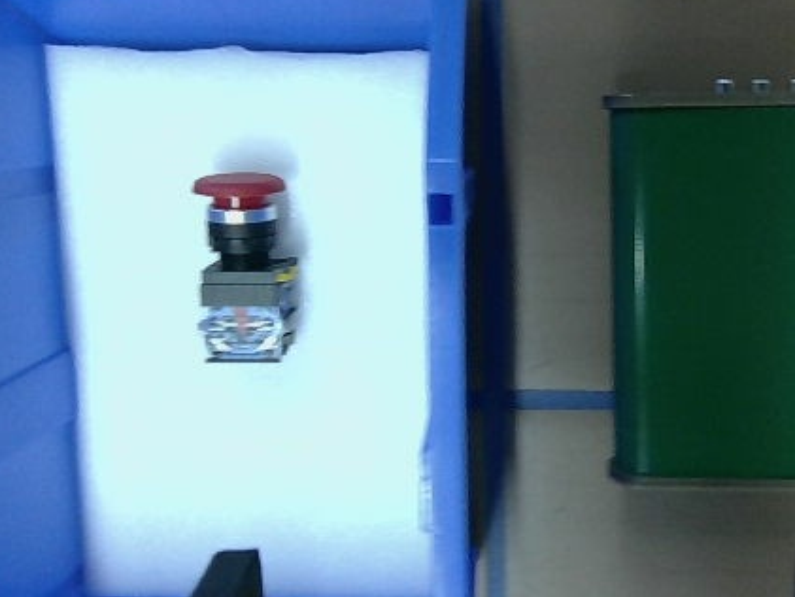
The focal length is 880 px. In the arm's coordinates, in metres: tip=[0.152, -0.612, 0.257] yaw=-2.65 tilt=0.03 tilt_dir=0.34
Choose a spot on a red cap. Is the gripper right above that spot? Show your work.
Red cap: at (244, 187)
Spot straight below the gripper: (518, 316)
Offset right in the image ≈ -0.115 m
Offset up in the image ≈ 0.064 m
Image right, in the arm's axes = (cos(yaw), sin(yaw)) = (cos(-2.65), sin(-2.65)) = (-0.882, -0.472)
Image up, in the arm's axes = (-sin(yaw), cos(yaw)) = (0.472, -0.882)
Move = offset right × image right + offset up × image up = -0.115 × (-0.882, -0.472) + 0.064 × (0.472, -0.882) = (0.132, -0.002) m
Target = tip + move = (0.152, -0.612) + (0.132, -0.002) = (0.284, -0.614) m
Distance to move = √(0.132² + (-0.002)²) = 0.132 m
Lined up (within 0.02 m)? 0.132 ≥ 0.02, so no
